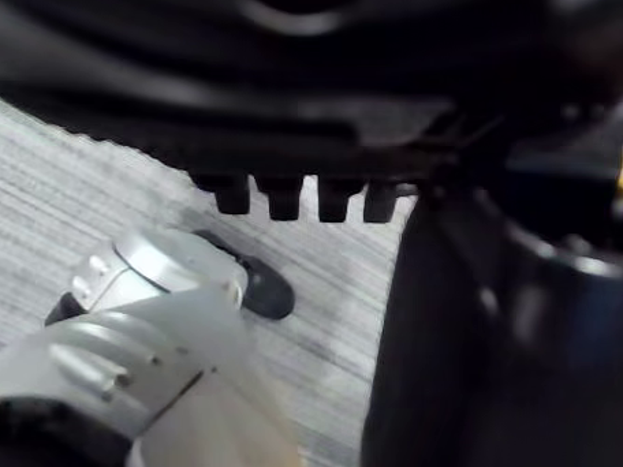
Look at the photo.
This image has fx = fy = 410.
Compute the norm of the vector from the surface at column 100, row 455 to the surface at column 201, row 346.
roughly 114 millimetres
The surface at column 4, row 189 closer than the surface at column 194, row 150?
nope
By how much does the camera's distance to the surface at column 201, row 346 exceed its distance to the surface at column 100, row 455?
roughly 112 millimetres
I'm trying to figure out if the surface at column 140, row 320 or the surface at column 197, row 393 is closer to the camera. Which?
the surface at column 197, row 393
how far apart the surface at column 4, row 189 and the surface at column 451, row 365
roughly 625 millimetres
Estimate the camera's range to the surface at column 451, row 365.
roughly 57 millimetres
